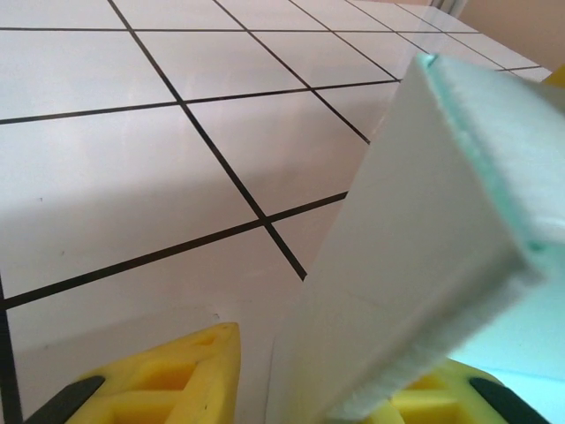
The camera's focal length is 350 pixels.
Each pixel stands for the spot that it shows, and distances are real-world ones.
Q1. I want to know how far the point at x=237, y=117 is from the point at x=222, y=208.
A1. 0.078 m

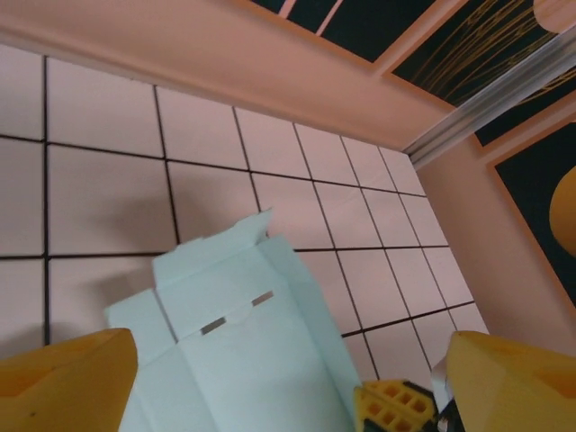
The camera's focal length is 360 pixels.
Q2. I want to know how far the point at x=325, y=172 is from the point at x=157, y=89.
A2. 0.241 m

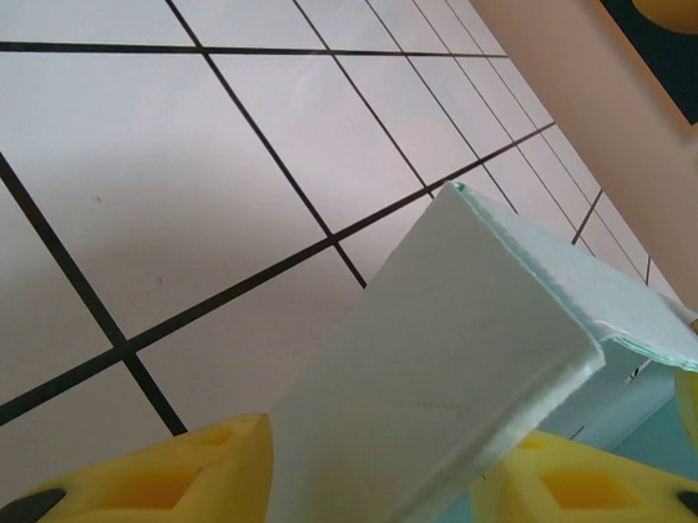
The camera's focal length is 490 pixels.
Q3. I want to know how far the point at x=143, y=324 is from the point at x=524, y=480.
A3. 0.109 m

